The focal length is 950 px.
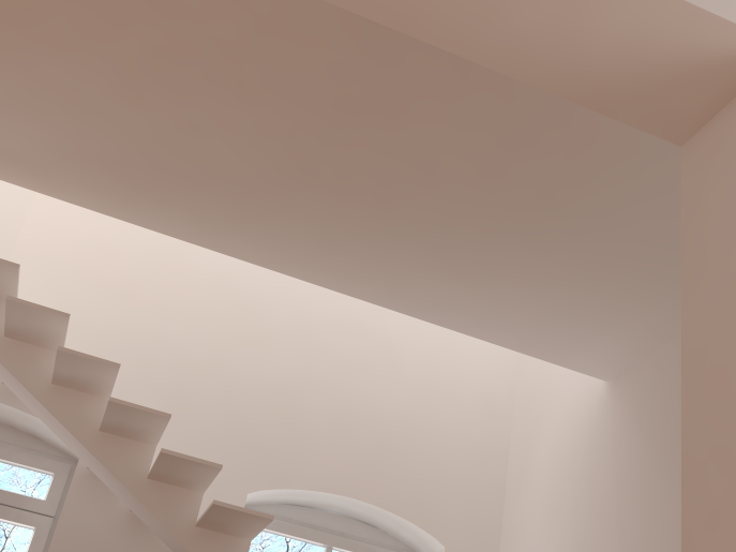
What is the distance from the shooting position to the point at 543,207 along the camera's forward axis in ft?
13.7

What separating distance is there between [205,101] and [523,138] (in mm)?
1311

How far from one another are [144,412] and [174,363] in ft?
4.43

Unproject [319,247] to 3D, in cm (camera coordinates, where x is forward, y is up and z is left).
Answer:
(473, 14, 24)

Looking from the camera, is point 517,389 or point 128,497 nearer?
point 128,497

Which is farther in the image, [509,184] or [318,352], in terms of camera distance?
[318,352]

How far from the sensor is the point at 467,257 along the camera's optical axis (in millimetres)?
4599

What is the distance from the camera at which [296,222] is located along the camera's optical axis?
15.1 ft

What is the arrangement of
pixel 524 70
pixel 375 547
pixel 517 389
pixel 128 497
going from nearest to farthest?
pixel 524 70 → pixel 128 497 → pixel 375 547 → pixel 517 389

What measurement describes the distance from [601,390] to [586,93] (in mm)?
2822

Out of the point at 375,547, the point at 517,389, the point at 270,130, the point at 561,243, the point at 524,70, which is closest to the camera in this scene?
the point at 524,70

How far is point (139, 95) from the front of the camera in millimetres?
4002

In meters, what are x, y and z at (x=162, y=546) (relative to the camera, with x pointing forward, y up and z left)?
(5.34, -1.53, 1.17)

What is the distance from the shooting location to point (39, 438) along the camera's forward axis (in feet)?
18.8

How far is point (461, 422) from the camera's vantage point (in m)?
6.38

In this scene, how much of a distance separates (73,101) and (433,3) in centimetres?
194

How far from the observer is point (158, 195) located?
459 centimetres

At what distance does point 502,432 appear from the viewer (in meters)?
6.46

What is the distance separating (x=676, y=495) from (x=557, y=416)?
4.90 feet

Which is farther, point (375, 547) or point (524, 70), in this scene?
point (375, 547)

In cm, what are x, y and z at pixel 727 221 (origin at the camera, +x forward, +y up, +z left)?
(273, 16, -104)

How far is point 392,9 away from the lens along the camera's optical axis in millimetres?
2861

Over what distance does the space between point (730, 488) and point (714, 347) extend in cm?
43
